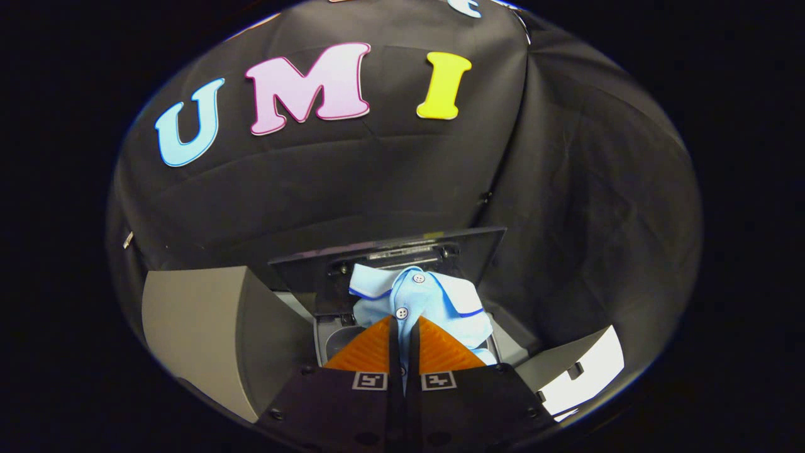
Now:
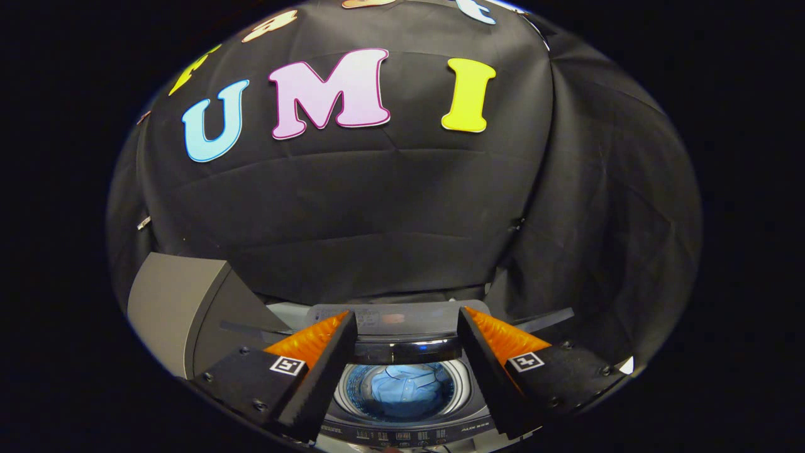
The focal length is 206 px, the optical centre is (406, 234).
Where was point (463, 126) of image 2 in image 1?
[436, 114]
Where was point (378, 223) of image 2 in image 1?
[359, 206]
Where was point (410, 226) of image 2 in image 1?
[388, 206]
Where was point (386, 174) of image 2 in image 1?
[365, 161]
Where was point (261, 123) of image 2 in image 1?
[239, 120]
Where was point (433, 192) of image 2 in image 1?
[408, 175]
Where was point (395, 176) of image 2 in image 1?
[373, 162]
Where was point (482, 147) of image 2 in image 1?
[454, 132]
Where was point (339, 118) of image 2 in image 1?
[320, 111]
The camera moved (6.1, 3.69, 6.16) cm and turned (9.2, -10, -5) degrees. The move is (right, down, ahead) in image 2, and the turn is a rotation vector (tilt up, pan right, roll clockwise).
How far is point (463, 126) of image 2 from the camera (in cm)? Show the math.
Match in image 1: (436, 114)
Lens distortion: too large to triangulate
Depth by eye ≈ 53.3 cm
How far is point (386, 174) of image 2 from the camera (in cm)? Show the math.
Match in image 1: (365, 161)
Lens distortion: too large to triangulate
Depth by eye ≈ 60.6 cm
